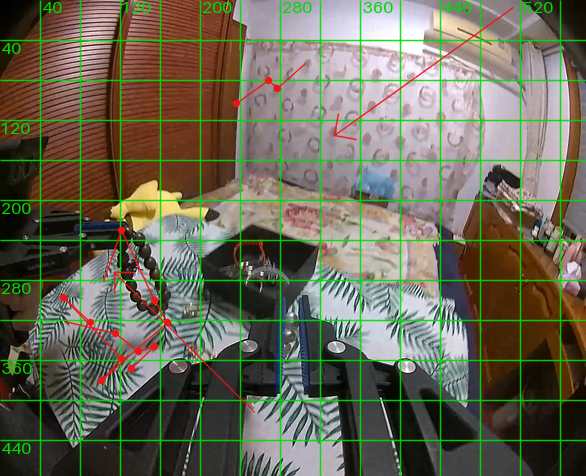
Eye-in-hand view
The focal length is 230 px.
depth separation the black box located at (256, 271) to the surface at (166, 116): 0.548 m
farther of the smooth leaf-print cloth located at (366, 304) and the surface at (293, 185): the surface at (293, 185)
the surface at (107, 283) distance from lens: 0.299 m
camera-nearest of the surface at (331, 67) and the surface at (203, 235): the surface at (203, 235)
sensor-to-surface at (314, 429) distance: 0.174 m
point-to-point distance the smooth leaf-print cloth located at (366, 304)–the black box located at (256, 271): 0.175 m
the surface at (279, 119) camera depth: 1.989 m
